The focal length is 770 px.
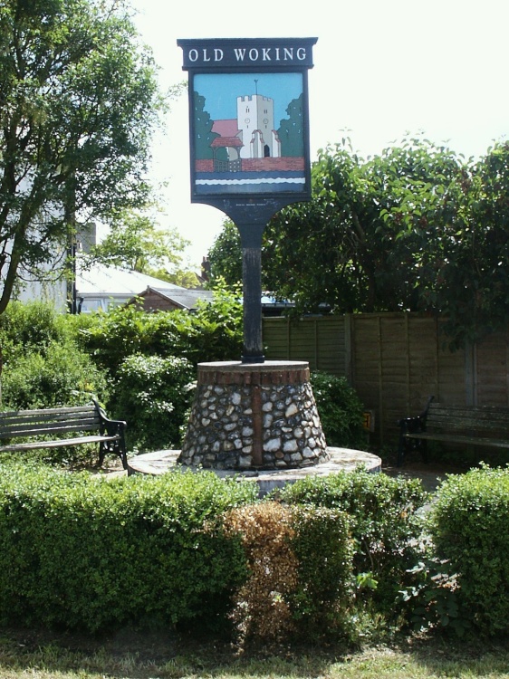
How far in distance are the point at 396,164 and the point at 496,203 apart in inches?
112

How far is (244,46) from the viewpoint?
8.07 m

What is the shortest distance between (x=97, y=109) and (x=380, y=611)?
7433mm

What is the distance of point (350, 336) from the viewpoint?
493 inches

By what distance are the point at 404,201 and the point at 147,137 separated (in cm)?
355

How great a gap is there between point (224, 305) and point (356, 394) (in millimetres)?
3119

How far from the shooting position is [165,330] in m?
13.7

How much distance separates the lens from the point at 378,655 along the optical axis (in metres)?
4.41

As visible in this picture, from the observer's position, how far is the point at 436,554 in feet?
15.8

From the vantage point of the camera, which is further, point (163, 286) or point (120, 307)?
point (163, 286)

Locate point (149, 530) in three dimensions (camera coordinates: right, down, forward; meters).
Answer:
(-0.63, 1.15, 4.68)

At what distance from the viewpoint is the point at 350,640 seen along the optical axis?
4.52 meters

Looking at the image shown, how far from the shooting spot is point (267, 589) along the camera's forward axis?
4523 millimetres

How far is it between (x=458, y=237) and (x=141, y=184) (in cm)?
428

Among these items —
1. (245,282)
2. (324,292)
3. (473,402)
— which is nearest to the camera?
(245,282)

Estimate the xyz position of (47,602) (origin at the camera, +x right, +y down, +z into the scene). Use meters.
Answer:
(-1.26, 1.60, 4.70)

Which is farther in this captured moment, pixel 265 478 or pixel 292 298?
pixel 292 298

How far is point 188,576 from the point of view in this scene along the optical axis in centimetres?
450

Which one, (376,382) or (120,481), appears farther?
(376,382)

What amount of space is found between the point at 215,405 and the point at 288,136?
2.95m

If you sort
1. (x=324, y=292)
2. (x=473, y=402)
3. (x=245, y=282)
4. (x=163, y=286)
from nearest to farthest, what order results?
(x=245, y=282) → (x=473, y=402) → (x=324, y=292) → (x=163, y=286)

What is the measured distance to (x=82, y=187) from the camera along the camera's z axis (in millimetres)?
9945

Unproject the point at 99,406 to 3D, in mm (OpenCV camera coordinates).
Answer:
(-2144, 919, 10680)
